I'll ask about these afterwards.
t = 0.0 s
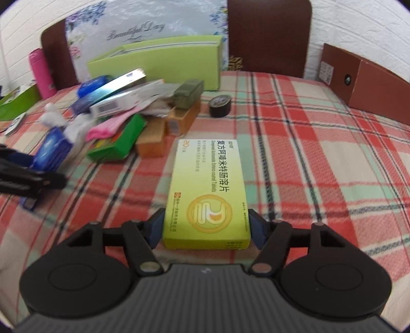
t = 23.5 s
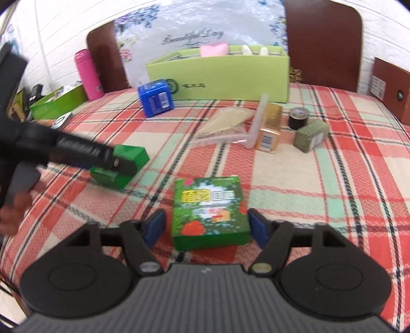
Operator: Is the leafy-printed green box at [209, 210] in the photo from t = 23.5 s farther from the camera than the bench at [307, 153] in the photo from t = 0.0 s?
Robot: no
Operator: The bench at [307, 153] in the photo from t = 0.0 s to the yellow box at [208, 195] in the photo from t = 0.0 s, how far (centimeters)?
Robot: roughly 15.8 centimeters
